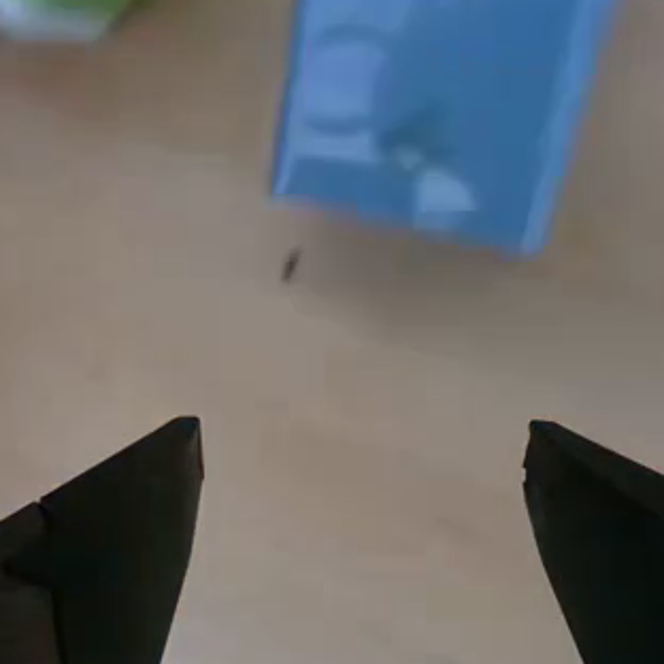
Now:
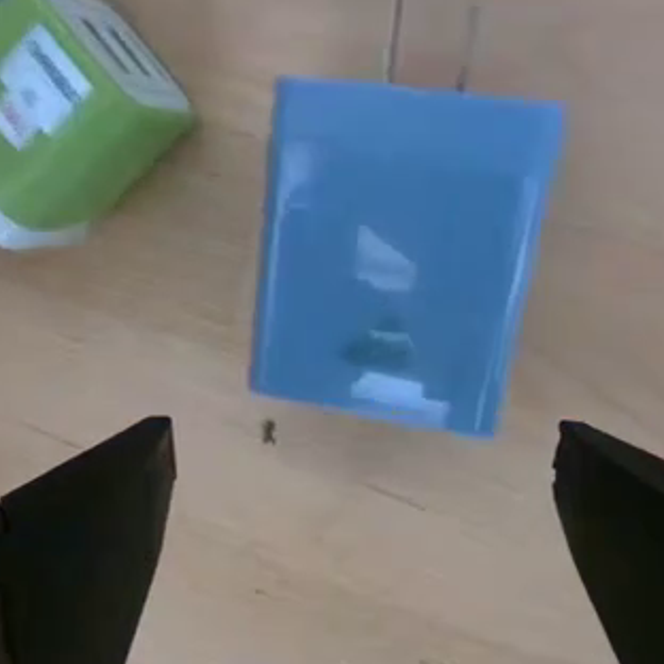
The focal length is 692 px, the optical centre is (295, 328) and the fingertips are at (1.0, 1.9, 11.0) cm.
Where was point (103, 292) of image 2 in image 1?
[124, 100]
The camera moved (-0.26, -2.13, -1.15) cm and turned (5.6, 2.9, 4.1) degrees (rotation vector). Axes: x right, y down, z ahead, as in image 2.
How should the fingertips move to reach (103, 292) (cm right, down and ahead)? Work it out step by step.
In image 1: (124, 100)
Lens distortion: small
With the camera's turn undone = (124, 100) rotated by (-5.6, -2.9, -4.1) degrees = (78, 184)
Parallax in y = 184 - 292 = -108 px
Pixels from centre = 184 - 328 = -144 px
Depth = (focal length * move down - pixels from centre * move ahead) / parallax = (692 * (-2.13) - (-144) * (-1.15)) / (-108) = (-1473.96 - 165.6) / (-108) = -1639.56 / (-108) = 15.2 cm
Right of the camera = (x - centre x) * depth / focal length = (103 - 295) * 15.2 / 692 = -4.2 cm
Down from the camera = (y - centre y) * depth / focal length = (292 - 328) * 15.2 / 692 = -0.8 cm
Offset = (right, down, depth) - fingertips = (-4.2, -0.8, 15.2) - (1.0, 1.9, 11.0) = (-5.2, -2.7, 4.2) cm
Would closing now pinch that exact spot? no
